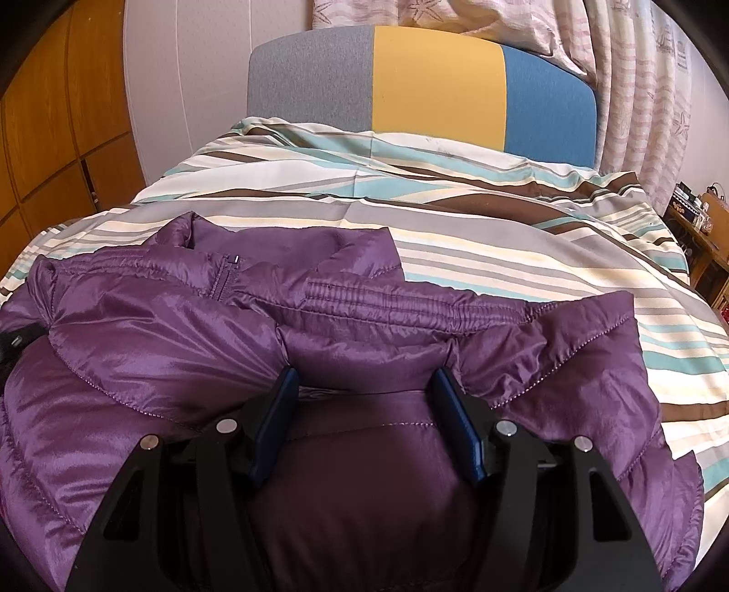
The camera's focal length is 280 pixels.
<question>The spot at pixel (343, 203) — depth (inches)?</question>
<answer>That's 10.2 inches.</answer>
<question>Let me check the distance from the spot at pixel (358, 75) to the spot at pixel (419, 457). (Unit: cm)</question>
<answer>Looks like 82.7 centimeters.</answer>
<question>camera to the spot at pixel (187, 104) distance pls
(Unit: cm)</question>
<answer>84.1 centimeters from the camera.</answer>
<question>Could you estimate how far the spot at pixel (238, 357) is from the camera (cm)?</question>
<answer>It's 10.9 centimeters away.</answer>
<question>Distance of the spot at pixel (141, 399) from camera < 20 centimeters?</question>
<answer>Yes.</answer>
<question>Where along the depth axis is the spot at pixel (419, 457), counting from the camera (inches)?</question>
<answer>Around 3.2 inches.</answer>
